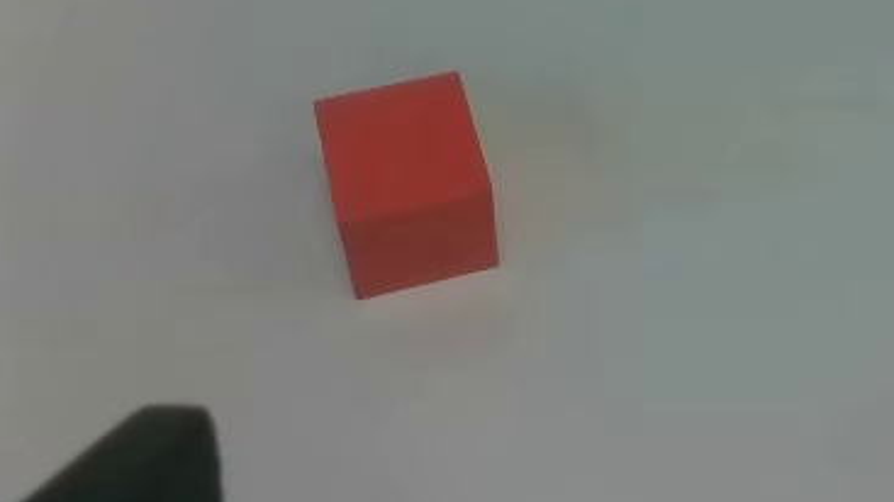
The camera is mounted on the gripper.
the red cube lateral displacement (centimetres) ... left: 6.6
the red cube depth from viewpoint (centimetres) ... 37.9
